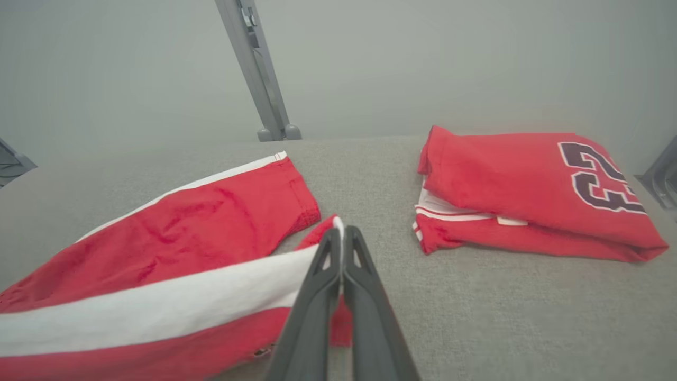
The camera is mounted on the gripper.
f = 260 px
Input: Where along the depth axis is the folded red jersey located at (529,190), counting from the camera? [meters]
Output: Somewhere near 0.235 meters.
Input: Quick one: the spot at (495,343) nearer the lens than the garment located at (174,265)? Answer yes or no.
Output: Yes
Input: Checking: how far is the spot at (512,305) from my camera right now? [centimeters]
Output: The depth is 19.8 centimeters.
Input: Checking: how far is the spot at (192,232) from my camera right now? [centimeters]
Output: The camera is 27.1 centimeters from the spot at (192,232).
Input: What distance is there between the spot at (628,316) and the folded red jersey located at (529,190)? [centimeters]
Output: 11.9 centimeters or so.
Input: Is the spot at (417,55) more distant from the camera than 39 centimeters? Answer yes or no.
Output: Yes
